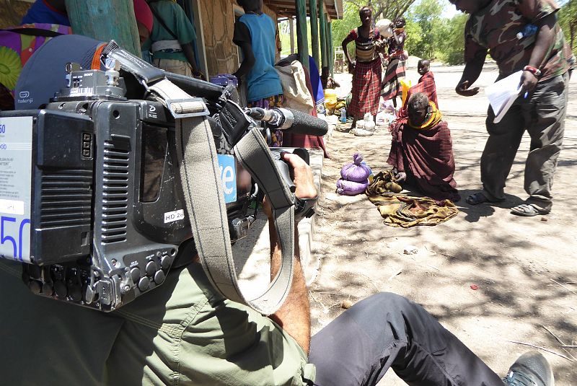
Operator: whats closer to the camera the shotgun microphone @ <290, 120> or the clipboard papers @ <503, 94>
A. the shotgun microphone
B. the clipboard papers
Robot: A
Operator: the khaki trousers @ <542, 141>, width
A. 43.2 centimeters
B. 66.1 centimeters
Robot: A
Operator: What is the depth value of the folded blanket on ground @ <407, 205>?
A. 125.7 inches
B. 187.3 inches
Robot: A
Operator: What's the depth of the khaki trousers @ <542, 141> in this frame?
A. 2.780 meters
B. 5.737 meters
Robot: A
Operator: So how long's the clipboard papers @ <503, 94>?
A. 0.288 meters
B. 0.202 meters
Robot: A
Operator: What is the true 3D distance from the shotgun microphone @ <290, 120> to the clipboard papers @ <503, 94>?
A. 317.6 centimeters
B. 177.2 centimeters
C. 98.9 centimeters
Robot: B
